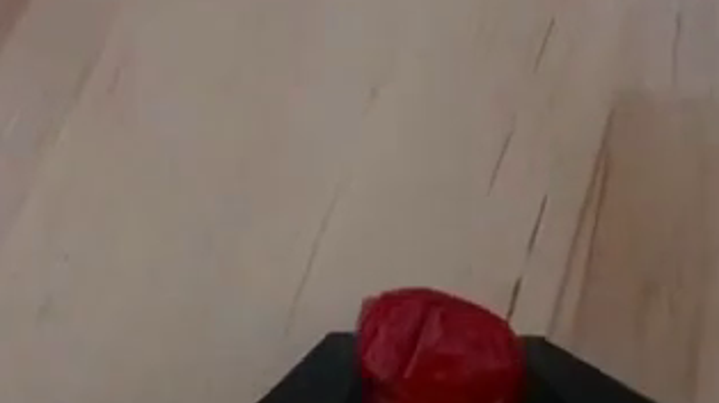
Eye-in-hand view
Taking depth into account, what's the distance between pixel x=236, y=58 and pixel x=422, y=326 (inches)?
Approximately 2.6 in.
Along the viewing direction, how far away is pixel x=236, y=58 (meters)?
Approximately 0.138 m.
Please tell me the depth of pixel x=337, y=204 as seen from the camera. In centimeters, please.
Approximately 12.3 cm.
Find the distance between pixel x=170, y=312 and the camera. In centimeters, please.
Approximately 11.5 cm.
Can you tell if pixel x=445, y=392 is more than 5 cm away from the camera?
Yep.
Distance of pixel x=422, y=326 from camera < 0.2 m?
Yep.
